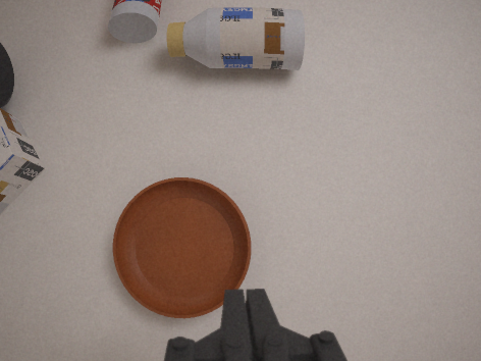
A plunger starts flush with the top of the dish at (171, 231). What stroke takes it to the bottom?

roughly 1.6 cm

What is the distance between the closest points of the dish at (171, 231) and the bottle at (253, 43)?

roughly 9.3 cm

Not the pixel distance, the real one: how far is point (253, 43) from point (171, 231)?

roughly 15.5 cm

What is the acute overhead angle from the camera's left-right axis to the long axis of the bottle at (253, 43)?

roughly 1°

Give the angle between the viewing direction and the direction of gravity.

roughly 13°

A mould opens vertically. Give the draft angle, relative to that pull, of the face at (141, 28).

roughly 0°

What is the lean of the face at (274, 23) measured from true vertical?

roughly 79°

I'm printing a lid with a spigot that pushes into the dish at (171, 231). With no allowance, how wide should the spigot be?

roughly 9.6 cm

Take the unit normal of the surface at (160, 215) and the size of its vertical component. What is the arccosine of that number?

roughly 0°

